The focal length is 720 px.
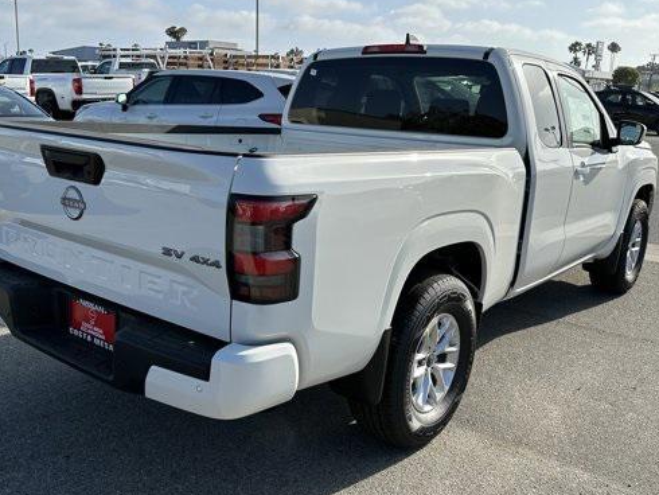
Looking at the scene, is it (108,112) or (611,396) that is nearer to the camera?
(611,396)

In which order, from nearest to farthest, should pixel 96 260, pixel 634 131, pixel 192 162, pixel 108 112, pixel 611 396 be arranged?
pixel 192 162
pixel 96 260
pixel 611 396
pixel 634 131
pixel 108 112

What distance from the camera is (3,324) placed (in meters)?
3.31

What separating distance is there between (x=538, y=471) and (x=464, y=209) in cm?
122

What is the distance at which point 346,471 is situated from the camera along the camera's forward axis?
317cm

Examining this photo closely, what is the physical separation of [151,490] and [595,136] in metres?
3.68

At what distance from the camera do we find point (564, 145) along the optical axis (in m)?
4.39

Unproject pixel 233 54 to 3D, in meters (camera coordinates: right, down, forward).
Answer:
(-5.06, -10.16, 37.40)

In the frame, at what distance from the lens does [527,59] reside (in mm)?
4230

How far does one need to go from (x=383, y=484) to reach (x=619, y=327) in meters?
2.90

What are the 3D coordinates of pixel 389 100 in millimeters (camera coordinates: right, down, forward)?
(359, -888, 4326)

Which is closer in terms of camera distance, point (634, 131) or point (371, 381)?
point (371, 381)

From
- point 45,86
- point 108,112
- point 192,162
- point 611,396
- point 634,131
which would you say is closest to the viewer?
point 192,162

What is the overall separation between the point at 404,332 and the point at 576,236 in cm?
220

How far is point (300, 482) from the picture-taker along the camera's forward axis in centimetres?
307

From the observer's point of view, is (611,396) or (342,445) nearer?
(342,445)

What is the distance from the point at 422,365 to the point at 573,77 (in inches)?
102

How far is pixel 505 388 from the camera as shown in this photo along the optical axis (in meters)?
4.12

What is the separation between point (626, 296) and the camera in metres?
6.08

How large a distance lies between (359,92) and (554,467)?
7.92ft

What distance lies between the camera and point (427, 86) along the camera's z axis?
421 cm

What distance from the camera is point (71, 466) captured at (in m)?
3.08

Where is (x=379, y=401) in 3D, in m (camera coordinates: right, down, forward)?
(0.21, 0.65, 3.06)
